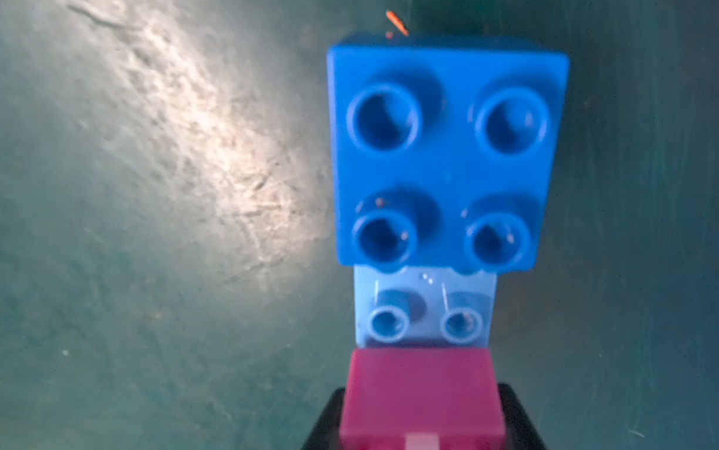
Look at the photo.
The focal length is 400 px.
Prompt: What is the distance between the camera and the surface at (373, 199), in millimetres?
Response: Looks like 66 millimetres.

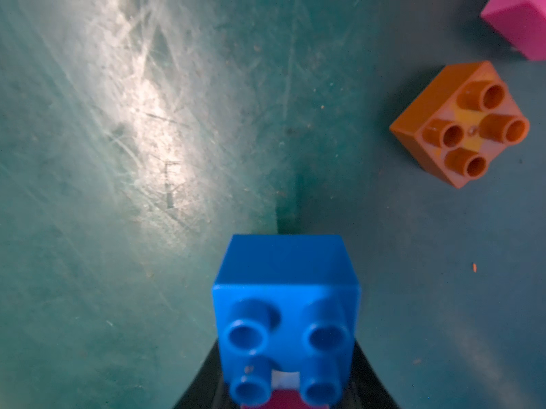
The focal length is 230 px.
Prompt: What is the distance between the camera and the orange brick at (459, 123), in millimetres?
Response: Looks like 77 millimetres.

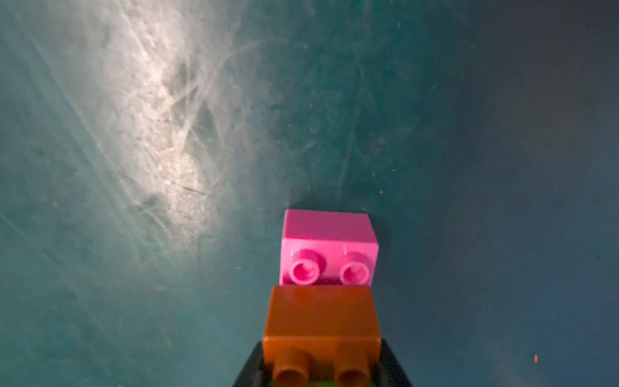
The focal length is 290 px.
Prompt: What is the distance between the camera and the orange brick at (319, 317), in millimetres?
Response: Looks like 78 millimetres.

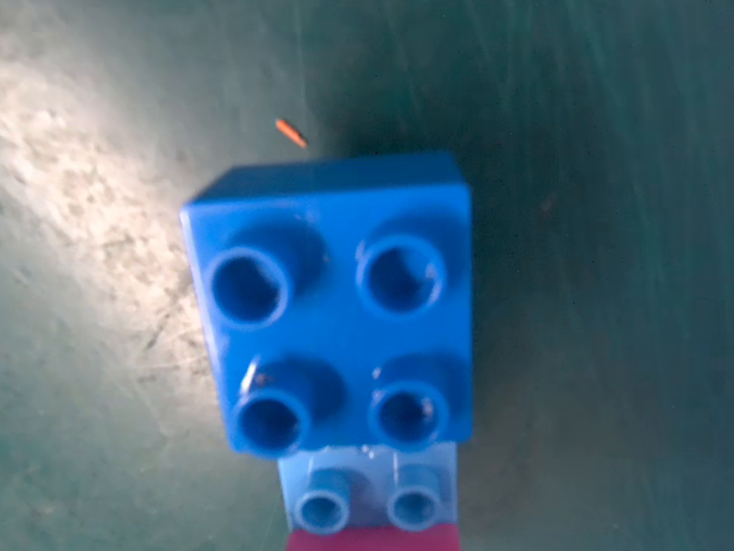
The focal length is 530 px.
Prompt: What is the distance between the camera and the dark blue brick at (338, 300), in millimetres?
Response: Looks like 66 millimetres.

